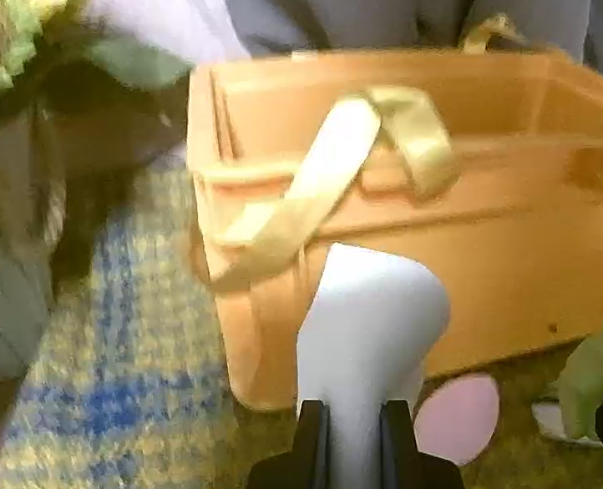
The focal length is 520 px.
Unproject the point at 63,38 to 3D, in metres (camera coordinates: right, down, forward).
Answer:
(-0.167, -0.145, 0.310)

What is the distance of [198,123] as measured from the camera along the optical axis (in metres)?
0.237

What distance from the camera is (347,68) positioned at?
34.6 cm

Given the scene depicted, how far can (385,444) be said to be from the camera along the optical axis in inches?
3.98

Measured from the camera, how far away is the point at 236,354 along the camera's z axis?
271mm

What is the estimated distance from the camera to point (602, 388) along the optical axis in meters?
0.137

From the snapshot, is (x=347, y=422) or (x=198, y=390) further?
(x=198, y=390)

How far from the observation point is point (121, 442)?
249 mm

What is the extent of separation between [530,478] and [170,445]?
0.184 meters

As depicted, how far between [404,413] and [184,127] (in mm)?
361

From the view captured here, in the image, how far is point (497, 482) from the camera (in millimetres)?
214

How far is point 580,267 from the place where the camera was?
0.876ft

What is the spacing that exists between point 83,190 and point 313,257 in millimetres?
280

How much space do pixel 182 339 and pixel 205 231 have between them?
0.134 m

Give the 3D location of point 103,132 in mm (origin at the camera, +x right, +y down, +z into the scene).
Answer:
(-169, -97, 409)

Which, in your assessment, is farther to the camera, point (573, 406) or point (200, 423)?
point (200, 423)

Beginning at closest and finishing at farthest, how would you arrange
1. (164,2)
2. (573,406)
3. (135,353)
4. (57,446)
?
(573,406) → (57,446) → (135,353) → (164,2)

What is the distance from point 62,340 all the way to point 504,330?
0.904 ft

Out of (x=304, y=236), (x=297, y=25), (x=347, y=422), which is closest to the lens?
(x=347, y=422)

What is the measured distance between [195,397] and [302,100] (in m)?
0.209

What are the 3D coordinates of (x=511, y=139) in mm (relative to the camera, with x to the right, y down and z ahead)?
(89, -46, 204)

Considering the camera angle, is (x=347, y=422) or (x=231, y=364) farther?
(x=231, y=364)

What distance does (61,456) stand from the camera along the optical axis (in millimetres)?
239
